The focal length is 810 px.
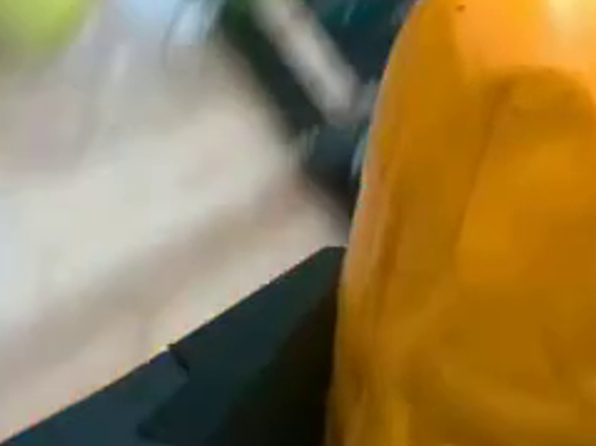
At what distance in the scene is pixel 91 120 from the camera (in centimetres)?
60.1

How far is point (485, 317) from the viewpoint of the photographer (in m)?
0.072

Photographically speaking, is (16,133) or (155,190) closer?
(16,133)

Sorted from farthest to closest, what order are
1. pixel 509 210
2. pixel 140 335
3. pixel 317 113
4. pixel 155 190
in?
1. pixel 317 113
2. pixel 155 190
3. pixel 140 335
4. pixel 509 210

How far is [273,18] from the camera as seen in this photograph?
0.866m

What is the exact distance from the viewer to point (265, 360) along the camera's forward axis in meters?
0.076

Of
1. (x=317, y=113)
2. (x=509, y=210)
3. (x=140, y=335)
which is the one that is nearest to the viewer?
(x=509, y=210)

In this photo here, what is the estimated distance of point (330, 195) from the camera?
780 millimetres

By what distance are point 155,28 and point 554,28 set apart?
645 mm

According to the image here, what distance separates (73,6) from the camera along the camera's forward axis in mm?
544

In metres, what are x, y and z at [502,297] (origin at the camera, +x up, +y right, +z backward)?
(-0.007, 0.018, -0.072)

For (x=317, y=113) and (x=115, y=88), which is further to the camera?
(x=317, y=113)

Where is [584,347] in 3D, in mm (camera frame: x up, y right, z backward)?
(-11, 26, -70)

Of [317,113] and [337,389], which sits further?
[317,113]

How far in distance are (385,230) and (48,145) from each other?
511mm

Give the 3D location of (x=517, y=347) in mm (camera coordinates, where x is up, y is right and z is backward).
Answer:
(-11, 20, -71)

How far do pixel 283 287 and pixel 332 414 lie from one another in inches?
0.64

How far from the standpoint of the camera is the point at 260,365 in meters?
0.075

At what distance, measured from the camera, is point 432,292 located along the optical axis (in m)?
0.074

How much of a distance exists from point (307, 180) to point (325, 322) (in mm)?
683

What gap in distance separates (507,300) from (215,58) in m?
0.712

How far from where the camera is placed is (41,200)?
21.00 inches
